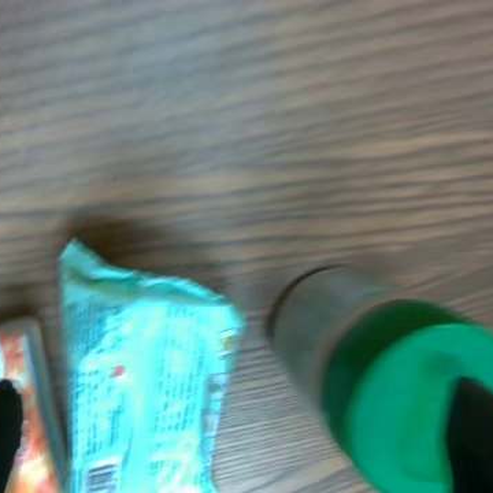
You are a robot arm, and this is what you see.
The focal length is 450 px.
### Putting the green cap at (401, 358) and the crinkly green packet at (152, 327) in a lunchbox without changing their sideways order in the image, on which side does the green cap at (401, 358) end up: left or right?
right

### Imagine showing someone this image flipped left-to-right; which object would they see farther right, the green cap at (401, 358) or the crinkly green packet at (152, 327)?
the crinkly green packet

